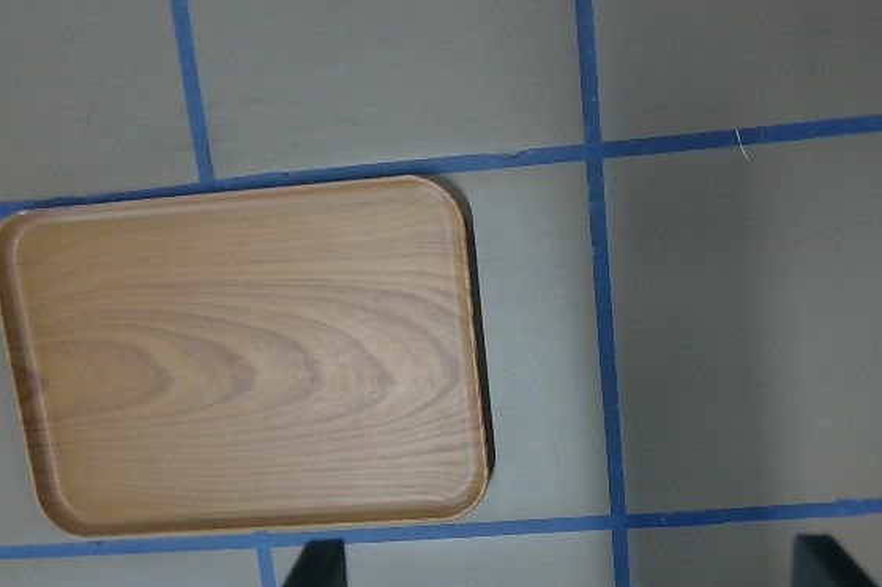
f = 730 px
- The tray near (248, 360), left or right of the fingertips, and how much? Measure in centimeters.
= 18.3 left
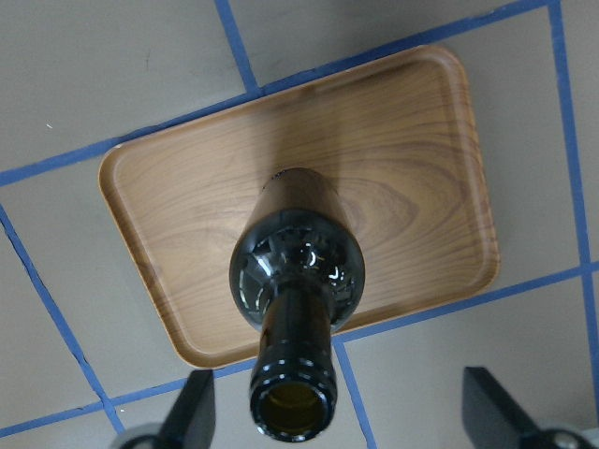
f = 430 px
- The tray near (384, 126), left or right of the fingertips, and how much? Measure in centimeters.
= 5.5 right
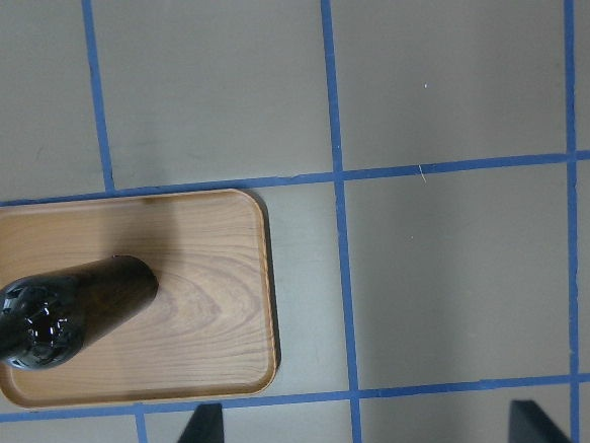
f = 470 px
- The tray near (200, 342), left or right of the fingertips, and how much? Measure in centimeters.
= 15.1 left
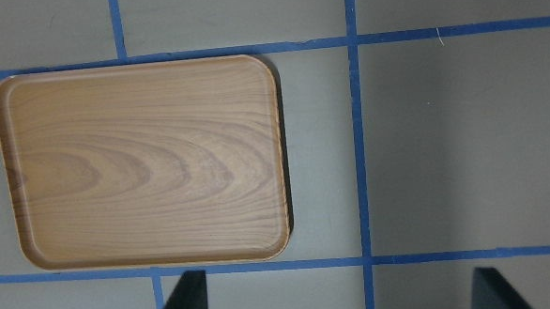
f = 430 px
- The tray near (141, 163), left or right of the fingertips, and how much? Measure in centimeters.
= 19.1 left
